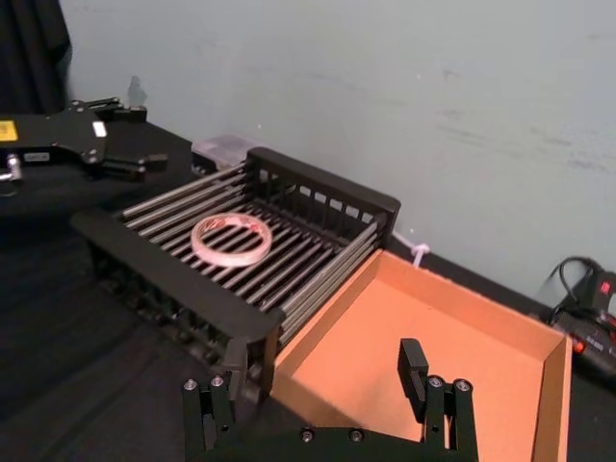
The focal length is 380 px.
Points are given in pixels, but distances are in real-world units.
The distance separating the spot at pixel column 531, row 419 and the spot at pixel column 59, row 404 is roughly 377 millimetres.
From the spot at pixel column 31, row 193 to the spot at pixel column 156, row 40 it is 361 millimetres.
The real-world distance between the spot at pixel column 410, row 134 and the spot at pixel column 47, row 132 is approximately 394 millimetres.
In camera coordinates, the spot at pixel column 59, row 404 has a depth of 280 millimetres.
